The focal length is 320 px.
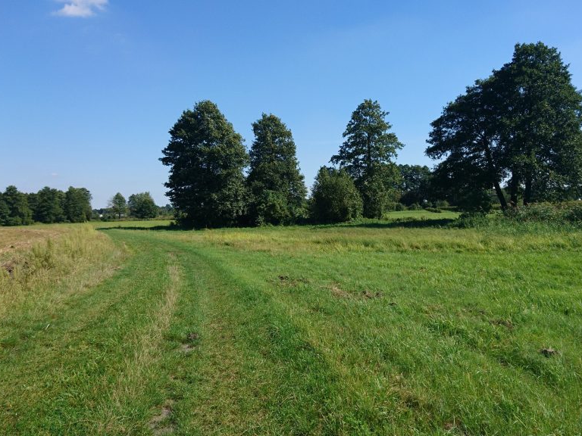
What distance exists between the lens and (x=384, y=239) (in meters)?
18.2

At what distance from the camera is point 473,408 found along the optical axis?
333 centimetres

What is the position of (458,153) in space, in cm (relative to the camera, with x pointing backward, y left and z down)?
(-3425, -1893, -729)

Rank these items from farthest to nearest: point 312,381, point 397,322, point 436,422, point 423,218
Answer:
point 423,218 → point 397,322 → point 312,381 → point 436,422

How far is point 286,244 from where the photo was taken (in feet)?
65.9

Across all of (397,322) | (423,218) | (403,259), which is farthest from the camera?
(423,218)

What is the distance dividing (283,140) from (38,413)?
161 feet

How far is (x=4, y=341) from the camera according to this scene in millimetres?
6338

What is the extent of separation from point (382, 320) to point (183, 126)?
45.8 metres

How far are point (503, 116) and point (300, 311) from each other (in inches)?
1322

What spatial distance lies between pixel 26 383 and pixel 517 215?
98.4 feet

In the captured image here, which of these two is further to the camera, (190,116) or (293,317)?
(190,116)

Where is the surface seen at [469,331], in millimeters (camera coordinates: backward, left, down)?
(-5168, -3060, 1953)

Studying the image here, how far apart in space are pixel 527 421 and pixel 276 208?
4300 cm

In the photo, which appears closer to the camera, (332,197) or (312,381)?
(312,381)

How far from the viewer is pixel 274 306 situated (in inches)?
288

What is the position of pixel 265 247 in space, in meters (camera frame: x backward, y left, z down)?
(-19.34, 1.44, 1.77)

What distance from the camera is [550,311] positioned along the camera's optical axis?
233 inches

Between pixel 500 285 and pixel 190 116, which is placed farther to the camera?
pixel 190 116

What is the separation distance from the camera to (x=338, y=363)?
4.43m

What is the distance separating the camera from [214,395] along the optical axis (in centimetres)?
406

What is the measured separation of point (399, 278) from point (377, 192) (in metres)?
40.6

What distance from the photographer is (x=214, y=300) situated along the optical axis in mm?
8416
